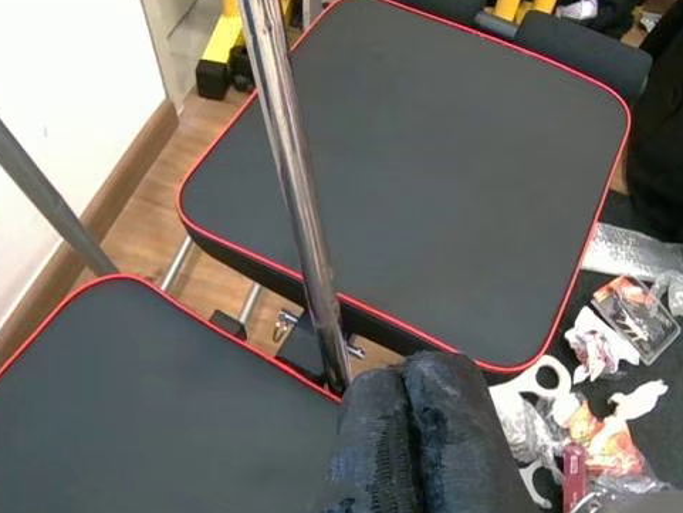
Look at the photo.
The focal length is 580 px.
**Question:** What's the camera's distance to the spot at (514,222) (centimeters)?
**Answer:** 39.5 centimetres

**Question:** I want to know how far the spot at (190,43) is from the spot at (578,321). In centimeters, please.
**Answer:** 86.4 centimetres

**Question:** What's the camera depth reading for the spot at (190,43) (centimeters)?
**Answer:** 112.9 centimetres

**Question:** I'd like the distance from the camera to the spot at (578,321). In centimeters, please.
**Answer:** 81.5 centimetres

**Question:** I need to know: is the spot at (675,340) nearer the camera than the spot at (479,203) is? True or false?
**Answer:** false

